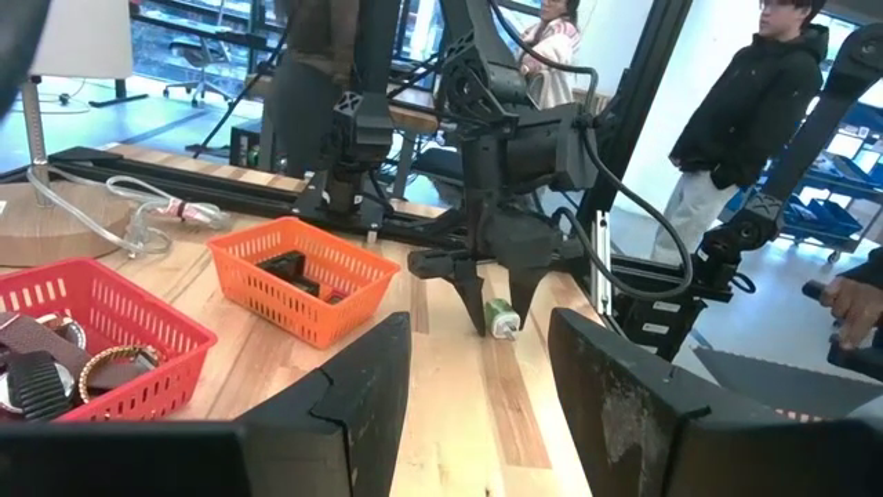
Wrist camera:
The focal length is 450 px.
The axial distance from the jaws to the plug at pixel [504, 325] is 0.319 m.
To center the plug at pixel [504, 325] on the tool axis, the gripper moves 0.051 m to the right and 0.176 m down.
